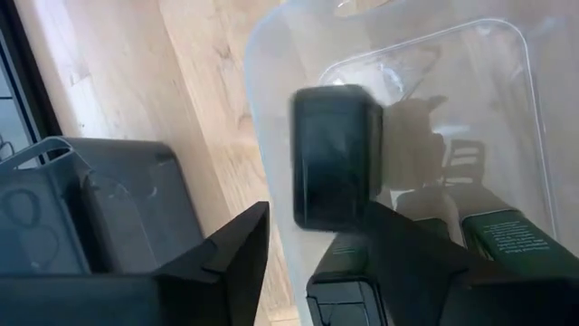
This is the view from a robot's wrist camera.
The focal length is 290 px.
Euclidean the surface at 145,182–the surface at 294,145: 0.138 m
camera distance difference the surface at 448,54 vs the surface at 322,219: 0.055 m
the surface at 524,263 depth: 0.112 m
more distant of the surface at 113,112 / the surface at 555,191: the surface at 113,112
